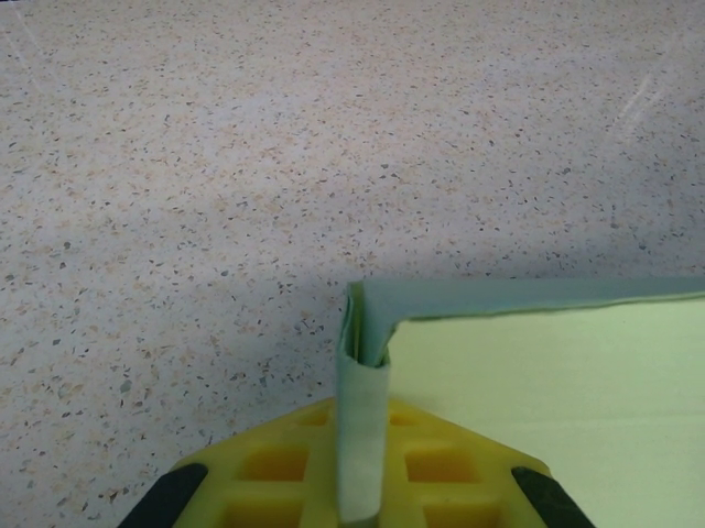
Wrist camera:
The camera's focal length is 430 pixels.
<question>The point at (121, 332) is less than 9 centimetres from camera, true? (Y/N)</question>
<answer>N.</answer>
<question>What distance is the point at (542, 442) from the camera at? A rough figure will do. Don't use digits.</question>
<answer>Eleven centimetres.</answer>
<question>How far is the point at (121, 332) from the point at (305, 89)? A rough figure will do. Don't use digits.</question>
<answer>Nineteen centimetres.</answer>
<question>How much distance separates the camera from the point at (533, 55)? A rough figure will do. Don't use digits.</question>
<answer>Thirty-three centimetres.</answer>
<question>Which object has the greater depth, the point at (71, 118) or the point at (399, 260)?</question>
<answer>The point at (71, 118).</answer>
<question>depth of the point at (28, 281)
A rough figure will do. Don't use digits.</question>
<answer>Twenty centimetres.</answer>
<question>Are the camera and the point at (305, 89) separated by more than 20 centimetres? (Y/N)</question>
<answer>Y.</answer>
